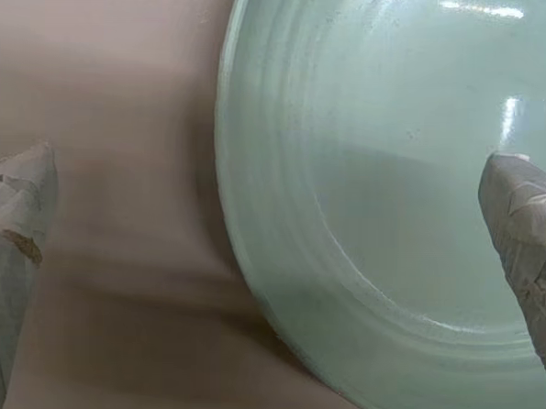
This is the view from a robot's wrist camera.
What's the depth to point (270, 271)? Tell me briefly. Maybe 16.8 cm.
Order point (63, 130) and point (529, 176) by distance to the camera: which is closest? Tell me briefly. Point (529, 176).
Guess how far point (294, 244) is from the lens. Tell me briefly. Close to 17.7 cm.
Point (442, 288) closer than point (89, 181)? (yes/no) no
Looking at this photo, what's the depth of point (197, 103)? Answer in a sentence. I'd say 16.8 cm.
